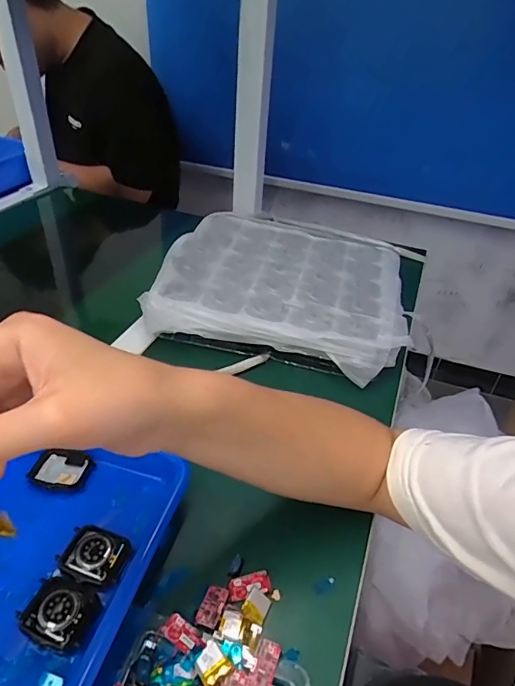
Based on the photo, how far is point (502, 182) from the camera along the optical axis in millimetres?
744

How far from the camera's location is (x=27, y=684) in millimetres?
271

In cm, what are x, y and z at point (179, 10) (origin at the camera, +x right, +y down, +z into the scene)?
(-15.2, -64.9, 89.3)

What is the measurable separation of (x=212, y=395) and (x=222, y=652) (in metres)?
0.176

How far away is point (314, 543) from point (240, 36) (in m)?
0.637

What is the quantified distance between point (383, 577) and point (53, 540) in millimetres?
501

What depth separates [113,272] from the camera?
970 mm

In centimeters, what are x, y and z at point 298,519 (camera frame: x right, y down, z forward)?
(3.3, 14.3, 37.0)

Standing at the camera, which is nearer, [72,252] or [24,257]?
[72,252]

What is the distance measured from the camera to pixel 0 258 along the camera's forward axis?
1.135 meters

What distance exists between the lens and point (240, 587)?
33.0cm

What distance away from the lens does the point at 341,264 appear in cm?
60.0

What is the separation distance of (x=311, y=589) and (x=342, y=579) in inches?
0.96

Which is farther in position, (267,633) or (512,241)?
(512,241)

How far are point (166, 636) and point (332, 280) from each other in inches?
16.24

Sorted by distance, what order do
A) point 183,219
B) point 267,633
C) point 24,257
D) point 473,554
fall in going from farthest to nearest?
point 24,257 → point 183,219 → point 267,633 → point 473,554

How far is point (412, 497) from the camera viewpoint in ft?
1.016

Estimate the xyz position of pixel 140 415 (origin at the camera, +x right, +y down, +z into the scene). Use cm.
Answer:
(-5.2, 3.3, 20.4)

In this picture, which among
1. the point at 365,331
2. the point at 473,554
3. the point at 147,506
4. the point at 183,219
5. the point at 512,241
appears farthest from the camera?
the point at 512,241

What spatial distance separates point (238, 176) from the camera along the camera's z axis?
2.321 ft

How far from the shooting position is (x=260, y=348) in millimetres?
519

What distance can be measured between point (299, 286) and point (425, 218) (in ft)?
1.852

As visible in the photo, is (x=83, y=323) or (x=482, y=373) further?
(x=482, y=373)
